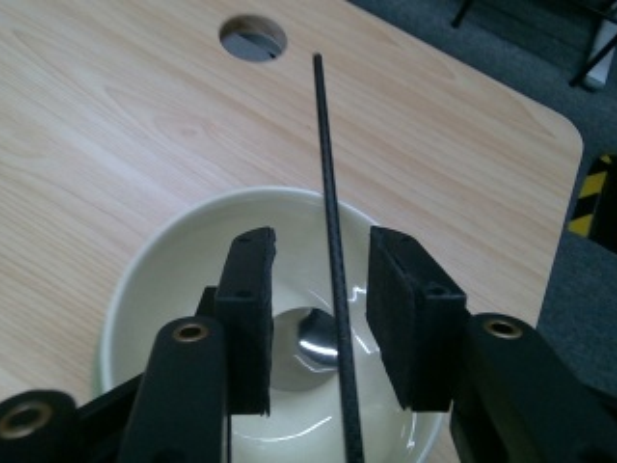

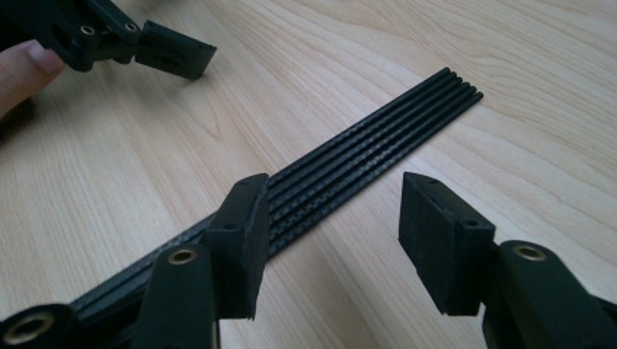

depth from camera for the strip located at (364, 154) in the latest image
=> about 15.9cm
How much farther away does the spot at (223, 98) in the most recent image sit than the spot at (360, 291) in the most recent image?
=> about 5.4cm
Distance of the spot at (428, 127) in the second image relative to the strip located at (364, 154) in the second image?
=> about 3.9cm
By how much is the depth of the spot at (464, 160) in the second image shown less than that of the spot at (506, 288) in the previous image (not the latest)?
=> 10.1cm
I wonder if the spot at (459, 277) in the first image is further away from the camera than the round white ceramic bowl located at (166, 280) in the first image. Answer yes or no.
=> yes
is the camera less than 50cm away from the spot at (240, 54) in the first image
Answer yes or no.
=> yes
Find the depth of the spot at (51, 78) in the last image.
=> about 17.1cm
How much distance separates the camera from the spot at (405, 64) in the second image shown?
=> about 18.8cm
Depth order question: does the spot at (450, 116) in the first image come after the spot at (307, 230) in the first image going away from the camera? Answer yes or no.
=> yes
